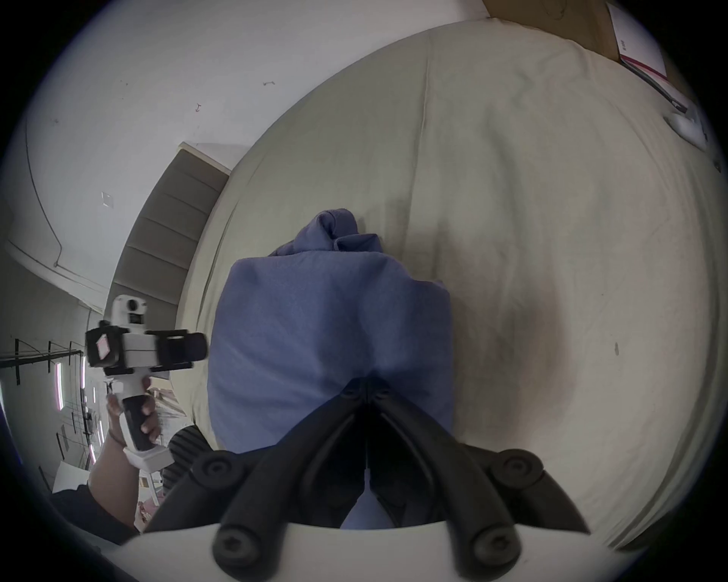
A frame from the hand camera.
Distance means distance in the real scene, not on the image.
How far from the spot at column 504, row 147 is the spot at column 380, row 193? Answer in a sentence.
It comes to 10.8 cm.
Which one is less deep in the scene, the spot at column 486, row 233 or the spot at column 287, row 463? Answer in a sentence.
I'd say the spot at column 287, row 463.
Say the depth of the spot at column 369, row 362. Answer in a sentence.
The spot at column 369, row 362 sits about 10.1 cm away.
